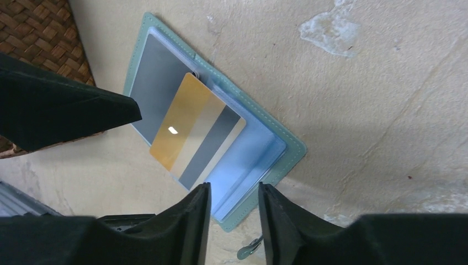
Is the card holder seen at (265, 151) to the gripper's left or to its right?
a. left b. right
b
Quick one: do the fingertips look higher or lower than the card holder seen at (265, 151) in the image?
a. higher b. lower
b
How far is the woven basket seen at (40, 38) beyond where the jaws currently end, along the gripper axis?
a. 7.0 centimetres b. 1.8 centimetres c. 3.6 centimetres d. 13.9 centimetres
d
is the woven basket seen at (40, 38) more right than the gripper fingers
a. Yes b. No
b
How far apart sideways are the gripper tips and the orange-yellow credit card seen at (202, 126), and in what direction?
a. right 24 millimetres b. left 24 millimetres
b
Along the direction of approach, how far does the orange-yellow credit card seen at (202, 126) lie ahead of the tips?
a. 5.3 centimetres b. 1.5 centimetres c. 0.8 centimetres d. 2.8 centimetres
a
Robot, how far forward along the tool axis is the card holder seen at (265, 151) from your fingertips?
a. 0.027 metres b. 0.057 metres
a
